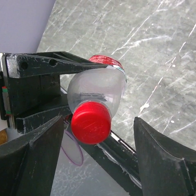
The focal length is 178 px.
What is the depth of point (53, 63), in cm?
19.5
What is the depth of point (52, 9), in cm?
68.0
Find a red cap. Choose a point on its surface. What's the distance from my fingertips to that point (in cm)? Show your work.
Where the fingertips would meet: at (97, 119), depth ≈ 14.9 cm
Red cap: at (91, 122), depth ≈ 13.6 cm
Ahead = object depth - fingertip depth = 13.6 - 14.9 = -1.3 cm
Right of the fingertips ≈ -0.5 cm
Down from the fingertips ≈ 0.1 cm
Straight-line distance = √(ahead² + right² + down²) = √((-1.3)² + (-0.5)² + 0.1²) = 1.4 cm
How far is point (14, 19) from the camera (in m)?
0.62
